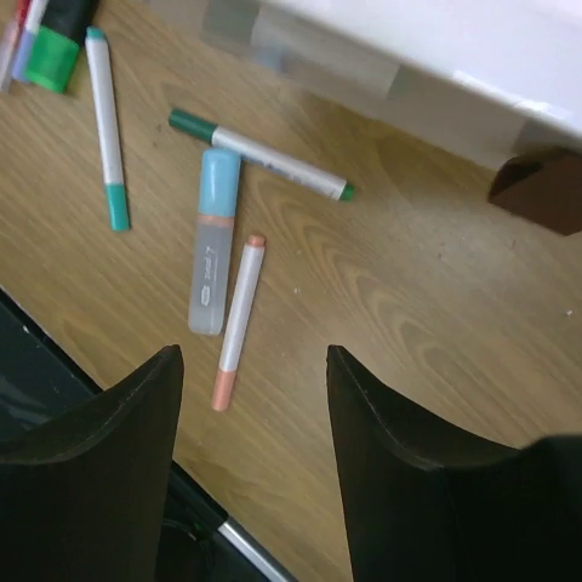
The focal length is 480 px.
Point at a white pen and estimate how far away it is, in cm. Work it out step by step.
Position in the image: (97, 55)
Edge pixels: (94, 26), (121, 229)
Size in pixels = √((121 - 94)² + (229 - 26)²) = 205 px
True size ≈ 12.4 cm
Depth = focal length · true size / size in pixels = 480 · 12.4 / 205 = 29.0 cm
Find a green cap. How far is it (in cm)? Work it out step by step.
Position in the image: (55, 53)
Edge pixels: (42, 85), (61, 35)
Size in pixels = √((61 - 42)² + (85 - 35)²) = 53 px
True size ≈ 3.2 cm
Depth = focal length · true size / size in pixels = 480 · 3.2 / 53 = 29.0 cm
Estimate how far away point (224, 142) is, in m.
0.289
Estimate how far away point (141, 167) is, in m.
0.310
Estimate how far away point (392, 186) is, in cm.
29.0
